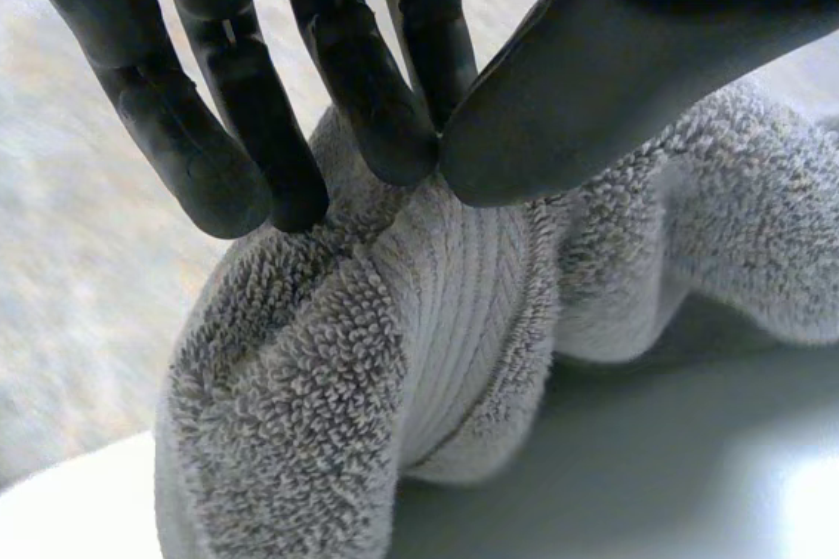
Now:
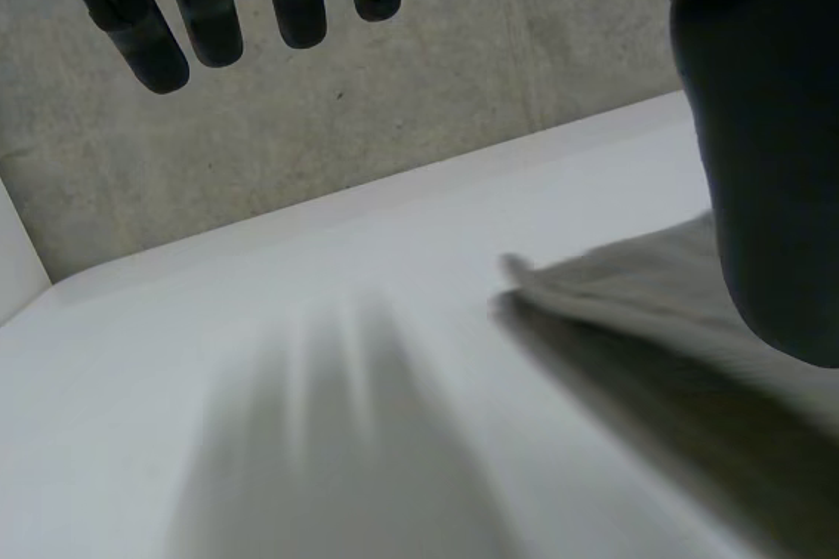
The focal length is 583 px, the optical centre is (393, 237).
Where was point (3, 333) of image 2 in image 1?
out of view
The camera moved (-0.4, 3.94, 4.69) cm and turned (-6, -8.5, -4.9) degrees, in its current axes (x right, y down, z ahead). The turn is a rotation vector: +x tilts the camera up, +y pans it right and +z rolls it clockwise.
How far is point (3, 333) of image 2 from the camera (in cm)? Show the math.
In image 1: out of view, so can't triangulate
Estimated depth ≈ 48.3 cm
